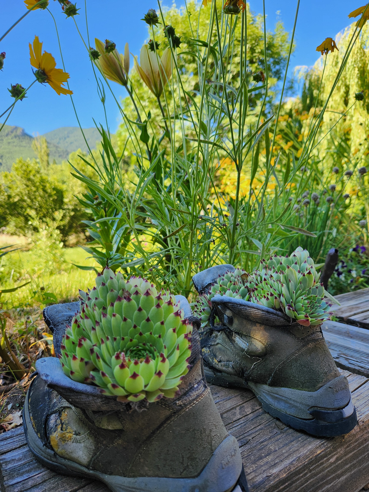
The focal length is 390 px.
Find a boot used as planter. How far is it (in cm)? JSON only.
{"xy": [274, 342], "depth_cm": 48.1}
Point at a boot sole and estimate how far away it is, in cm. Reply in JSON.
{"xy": [298, 406], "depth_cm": 46.7}
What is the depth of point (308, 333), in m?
0.48
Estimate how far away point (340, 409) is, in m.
0.45
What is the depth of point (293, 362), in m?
0.47
